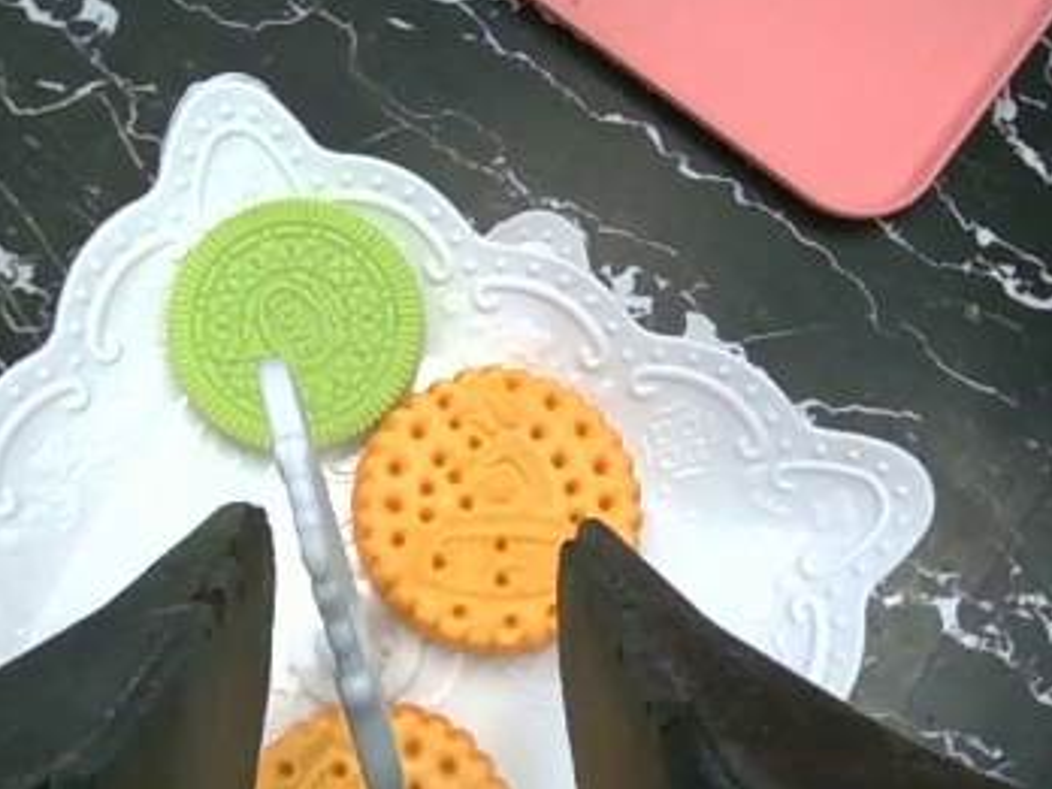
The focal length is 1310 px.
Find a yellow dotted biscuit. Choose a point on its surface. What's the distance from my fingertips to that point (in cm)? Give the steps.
Where the fingertips would meet: at (408, 531), depth ≈ 14.9 cm
Yellow dotted biscuit: at (494, 467), depth ≈ 21.7 cm
Ahead = object depth - fingertip depth = 21.7 - 14.9 = 6.8 cm
Right of the fingertips ≈ 1.3 cm
Down from the fingertips ≈ -0.3 cm
Total distance = √(ahead² + right² + down²) = √(6.8² + 1.3² + (-0.3)²) = 6.9 cm
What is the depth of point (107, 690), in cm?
9.1
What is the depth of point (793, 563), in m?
0.222
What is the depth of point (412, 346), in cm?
22.3
